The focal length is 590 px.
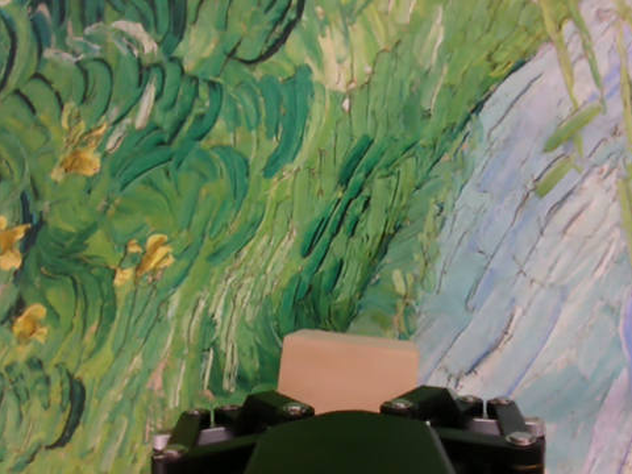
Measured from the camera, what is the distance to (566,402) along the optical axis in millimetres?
301

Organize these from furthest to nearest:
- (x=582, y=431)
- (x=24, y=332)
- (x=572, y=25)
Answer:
(x=24, y=332) > (x=572, y=25) > (x=582, y=431)

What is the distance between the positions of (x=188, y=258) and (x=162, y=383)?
0.227 feet

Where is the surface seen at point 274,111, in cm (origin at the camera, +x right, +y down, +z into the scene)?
(-2.3, -7.0, 33.6)

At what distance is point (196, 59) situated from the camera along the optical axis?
34.4 cm

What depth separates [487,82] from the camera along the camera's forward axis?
32.2 cm

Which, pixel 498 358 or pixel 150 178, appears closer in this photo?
pixel 498 358

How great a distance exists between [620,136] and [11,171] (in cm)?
33.8

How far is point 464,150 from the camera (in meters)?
0.320

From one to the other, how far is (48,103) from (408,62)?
20.6cm

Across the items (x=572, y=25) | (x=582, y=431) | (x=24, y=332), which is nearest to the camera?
(x=582, y=431)

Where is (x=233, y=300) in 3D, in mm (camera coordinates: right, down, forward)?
(-45, 35, 328)

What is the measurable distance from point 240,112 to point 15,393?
19.8cm

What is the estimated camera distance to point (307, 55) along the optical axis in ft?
1.103

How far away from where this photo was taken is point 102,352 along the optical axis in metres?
0.334

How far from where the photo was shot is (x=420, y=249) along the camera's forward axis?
31.8cm

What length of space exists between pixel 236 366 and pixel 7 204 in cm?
16.0

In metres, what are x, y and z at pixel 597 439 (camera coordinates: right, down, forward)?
(0.144, 0.104, 0.297)

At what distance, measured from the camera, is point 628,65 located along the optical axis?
314 mm

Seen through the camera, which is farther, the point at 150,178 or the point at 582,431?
the point at 150,178

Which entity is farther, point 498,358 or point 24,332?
point 24,332

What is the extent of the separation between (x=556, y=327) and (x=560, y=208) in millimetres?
63

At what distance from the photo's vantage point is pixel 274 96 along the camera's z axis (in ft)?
1.104
